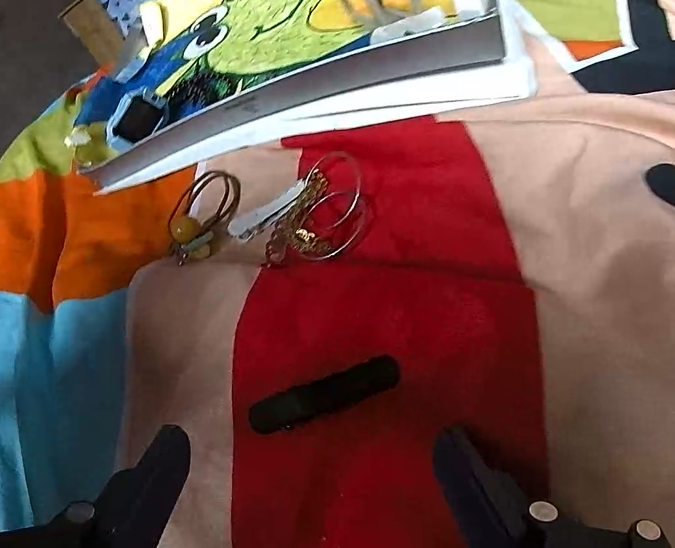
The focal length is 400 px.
Q: How far does pixel (53, 261) lie from the point of view of this shot, in cm?
A: 27.3 cm
Q: How far does pixel (453, 132) lie from the point of view of this shot, in cm?
A: 19.2 cm
Q: How far does pixel (486, 356) lie from the point of view of this shot, in cm?
A: 13.1 cm
Q: How far does pixel (499, 20) lie from the point of view of this shot, in cm?
A: 16.9 cm
Q: How far does pixel (296, 543) lie from the point of view of this shot, in cm?
A: 10.7 cm
Q: How far does pixel (71, 488) lie from the point of view of this shot, in cm?
A: 14.6 cm
Q: Please tell me the depth of pixel (389, 29) as seen from the camera. Answer in cm.
A: 18.1 cm
